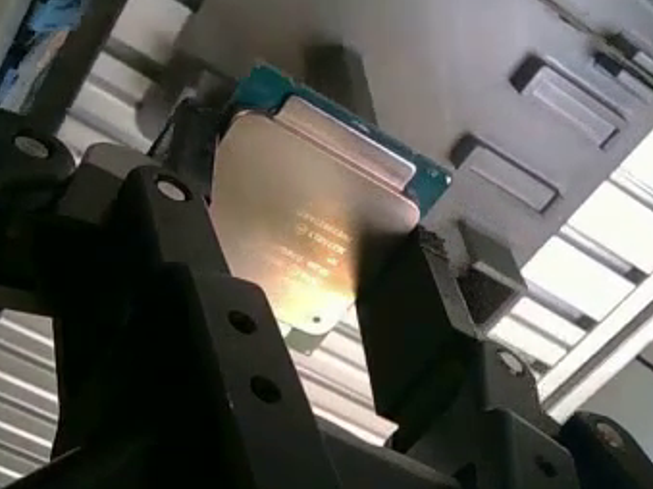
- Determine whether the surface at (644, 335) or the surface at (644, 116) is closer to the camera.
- The surface at (644, 116)
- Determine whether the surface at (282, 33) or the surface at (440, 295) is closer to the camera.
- The surface at (440, 295)
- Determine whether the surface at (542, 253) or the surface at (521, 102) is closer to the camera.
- The surface at (521, 102)
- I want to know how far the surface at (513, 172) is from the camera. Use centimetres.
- 38.3 cm
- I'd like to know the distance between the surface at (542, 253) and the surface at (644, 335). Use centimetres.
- 9.2 cm
